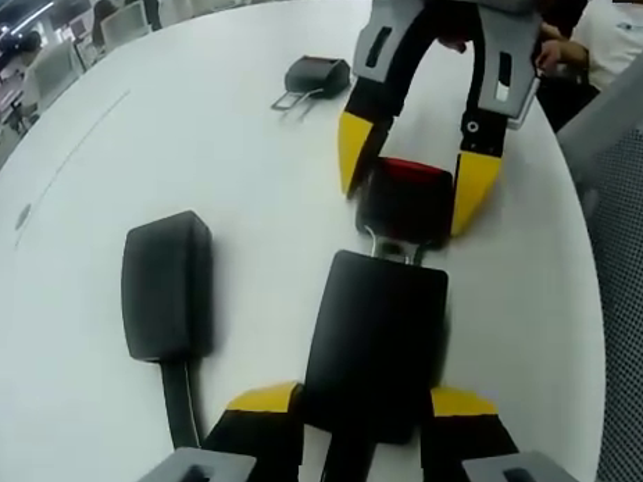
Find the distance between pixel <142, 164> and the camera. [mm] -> 225
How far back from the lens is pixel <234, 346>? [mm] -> 136
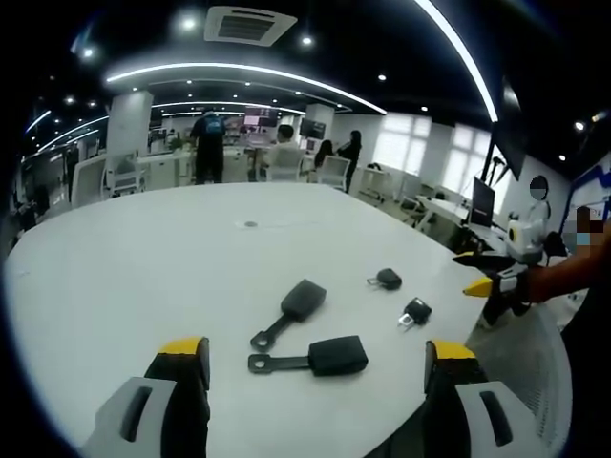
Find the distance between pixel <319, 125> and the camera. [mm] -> 4433
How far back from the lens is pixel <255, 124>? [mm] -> 3414
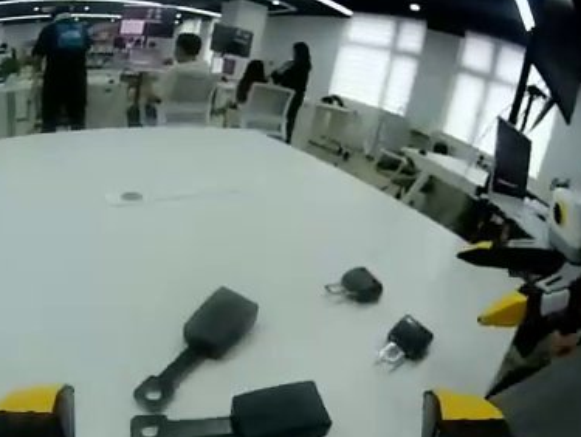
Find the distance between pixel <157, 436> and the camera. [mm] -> 199
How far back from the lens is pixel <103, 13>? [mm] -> 4490
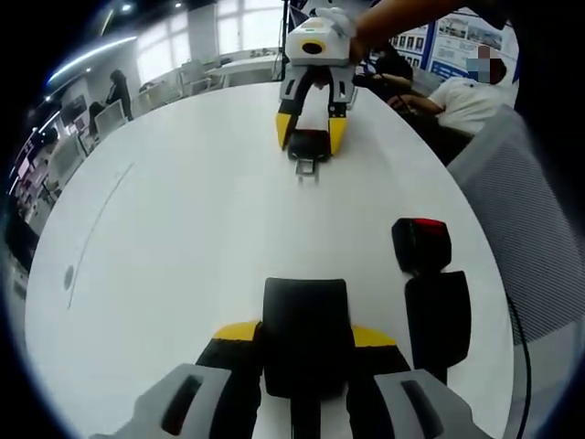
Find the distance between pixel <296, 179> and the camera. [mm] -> 207
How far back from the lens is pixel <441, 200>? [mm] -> 201
